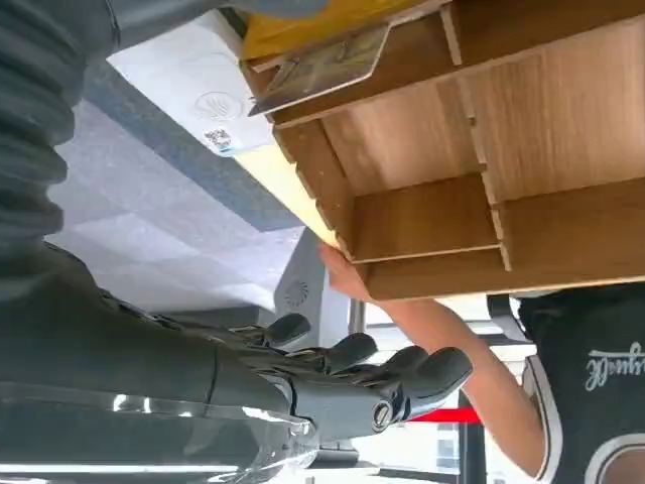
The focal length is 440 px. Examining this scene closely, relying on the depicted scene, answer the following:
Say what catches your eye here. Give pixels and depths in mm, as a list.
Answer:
- tray [533,222]: 266 mm

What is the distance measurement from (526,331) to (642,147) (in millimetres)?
840

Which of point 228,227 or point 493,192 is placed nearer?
point 493,192

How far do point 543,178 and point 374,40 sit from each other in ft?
0.503

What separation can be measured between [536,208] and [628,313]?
2.239 ft

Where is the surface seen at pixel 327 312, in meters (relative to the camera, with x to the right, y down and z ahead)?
(0.018, 0.233, 1.455)

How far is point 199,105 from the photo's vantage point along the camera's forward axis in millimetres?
301

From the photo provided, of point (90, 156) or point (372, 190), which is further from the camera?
point (90, 156)

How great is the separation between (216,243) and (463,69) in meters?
2.398

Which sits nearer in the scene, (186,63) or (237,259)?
(186,63)

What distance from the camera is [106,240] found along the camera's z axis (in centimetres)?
260.3

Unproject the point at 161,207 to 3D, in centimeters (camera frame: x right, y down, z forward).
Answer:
(-76.4, -16.6, 215.2)

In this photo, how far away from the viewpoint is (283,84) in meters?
0.188

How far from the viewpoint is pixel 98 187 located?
2.042 metres

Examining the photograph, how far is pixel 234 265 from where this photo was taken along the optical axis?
279.9cm

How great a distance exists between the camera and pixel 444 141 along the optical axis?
0.873 ft

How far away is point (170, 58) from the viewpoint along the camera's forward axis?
0.875ft

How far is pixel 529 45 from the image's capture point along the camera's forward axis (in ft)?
0.567
